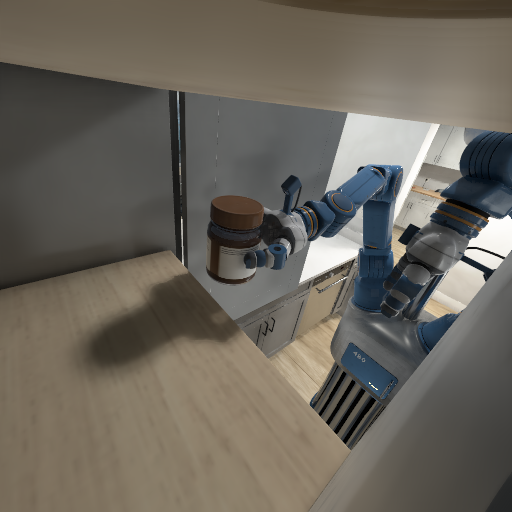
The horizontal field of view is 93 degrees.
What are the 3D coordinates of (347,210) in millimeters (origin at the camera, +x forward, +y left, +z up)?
(437, -166, 83)

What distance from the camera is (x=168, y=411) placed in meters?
0.222

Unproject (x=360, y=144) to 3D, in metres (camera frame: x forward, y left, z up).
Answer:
(2.150, -0.935, 0.997)

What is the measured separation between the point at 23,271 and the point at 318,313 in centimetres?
233.2

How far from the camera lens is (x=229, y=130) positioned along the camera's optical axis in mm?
410

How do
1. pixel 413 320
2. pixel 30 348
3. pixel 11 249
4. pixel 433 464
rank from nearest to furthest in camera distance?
1. pixel 433 464
2. pixel 30 348
3. pixel 11 249
4. pixel 413 320

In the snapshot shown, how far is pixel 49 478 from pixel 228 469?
0.425ft

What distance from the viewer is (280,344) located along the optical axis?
6.910 feet

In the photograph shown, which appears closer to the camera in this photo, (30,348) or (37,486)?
(37,486)

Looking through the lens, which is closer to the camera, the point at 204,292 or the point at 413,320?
the point at 204,292

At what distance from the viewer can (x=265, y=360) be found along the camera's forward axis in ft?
0.919

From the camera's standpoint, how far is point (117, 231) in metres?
0.377

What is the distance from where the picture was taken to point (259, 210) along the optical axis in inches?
12.41

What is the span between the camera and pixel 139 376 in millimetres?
245

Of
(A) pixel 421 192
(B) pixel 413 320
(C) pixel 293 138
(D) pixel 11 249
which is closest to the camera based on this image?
(D) pixel 11 249

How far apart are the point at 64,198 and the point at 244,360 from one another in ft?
1.016

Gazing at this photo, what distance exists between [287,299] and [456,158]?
5.078 meters

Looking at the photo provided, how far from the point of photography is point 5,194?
277mm

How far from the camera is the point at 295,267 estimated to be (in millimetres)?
787

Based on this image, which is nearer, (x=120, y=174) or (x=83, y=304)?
(x=83, y=304)

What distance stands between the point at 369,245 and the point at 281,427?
72.2 cm

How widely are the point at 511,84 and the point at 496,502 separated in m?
0.072

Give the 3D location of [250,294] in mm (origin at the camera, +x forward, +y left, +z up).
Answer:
(694, 16, -111)
